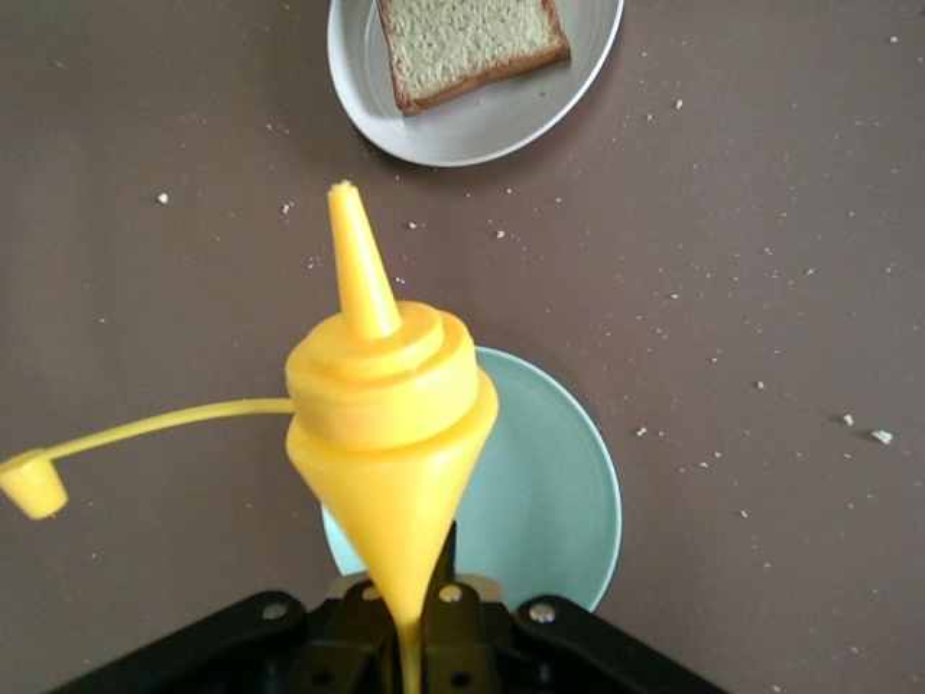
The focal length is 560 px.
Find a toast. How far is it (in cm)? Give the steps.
Position in the image: (470, 44)
Endpoints: (389, 59), (560, 26)
Span in the image = sqrt((560 - 389)^2 + (59 - 26)^2) = 174 px
Real span ≈ 11.2 cm
Distance = focal length * real span / span in the image = 560 * 11.2 / 174 = 36.0 cm
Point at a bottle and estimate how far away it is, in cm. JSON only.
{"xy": [388, 418], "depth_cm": 10.0}
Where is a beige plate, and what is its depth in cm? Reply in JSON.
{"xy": [476, 123], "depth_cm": 36.9}
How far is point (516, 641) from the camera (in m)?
0.107
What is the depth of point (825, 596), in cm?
30.2
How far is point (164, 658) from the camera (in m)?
0.097
